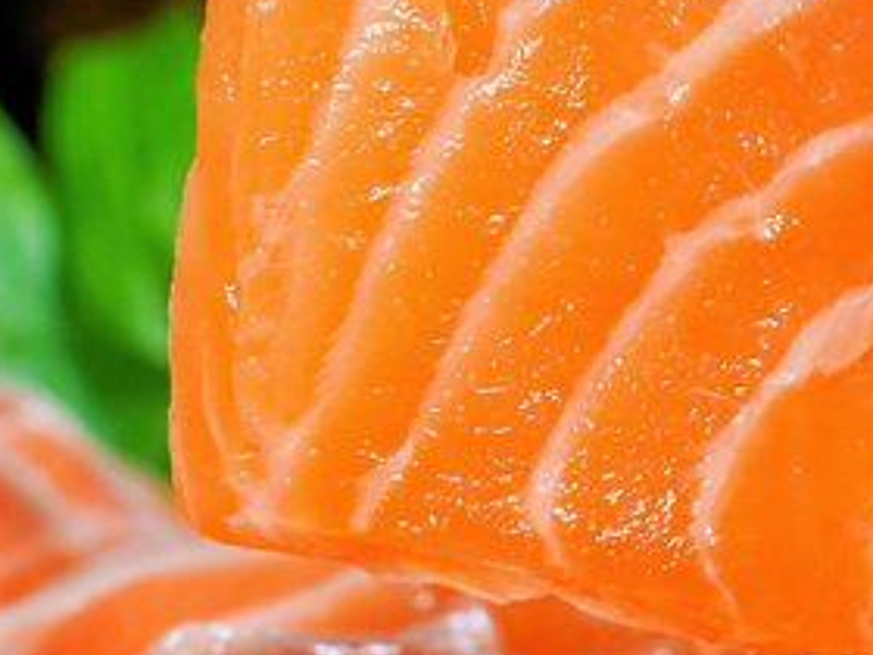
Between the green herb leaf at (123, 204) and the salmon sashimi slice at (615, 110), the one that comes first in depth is the salmon sashimi slice.
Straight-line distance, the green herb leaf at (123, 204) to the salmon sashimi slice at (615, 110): 12.5 centimeters.
